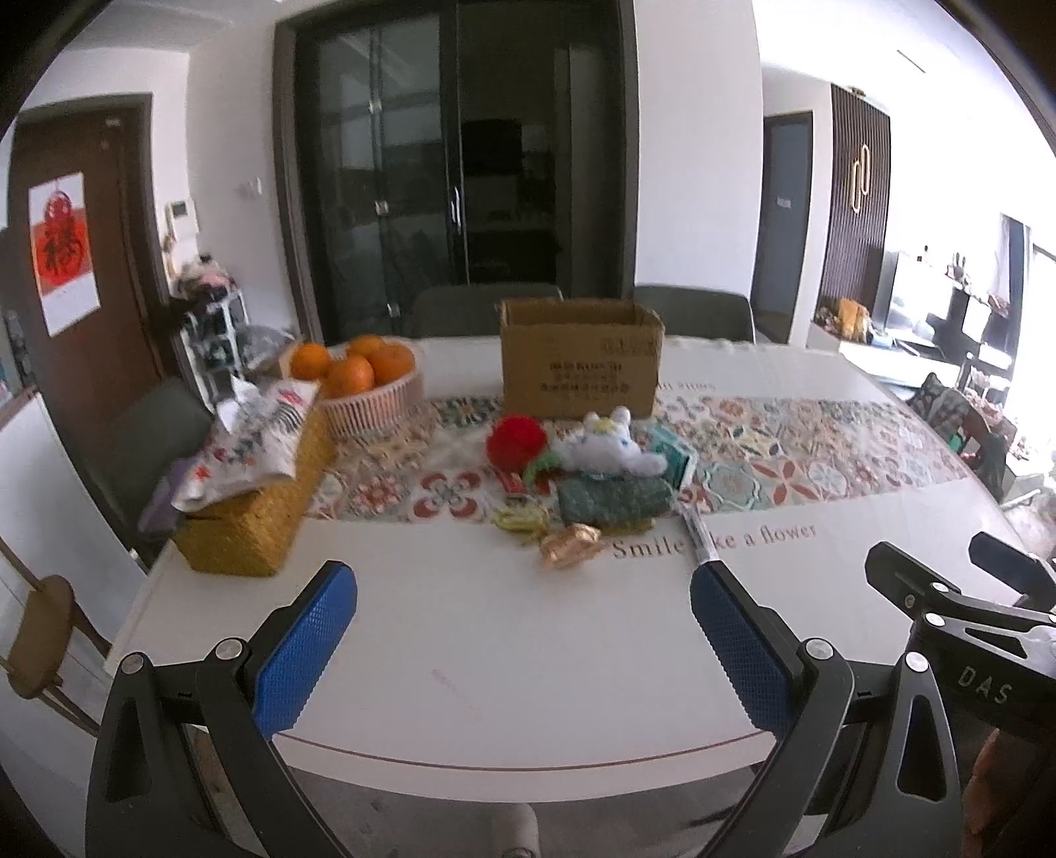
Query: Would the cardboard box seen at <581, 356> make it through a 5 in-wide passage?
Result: No
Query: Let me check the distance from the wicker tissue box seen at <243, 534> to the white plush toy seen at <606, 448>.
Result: Roughly 16.5 in.
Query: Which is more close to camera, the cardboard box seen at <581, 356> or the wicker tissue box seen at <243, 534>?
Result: Closer: the wicker tissue box
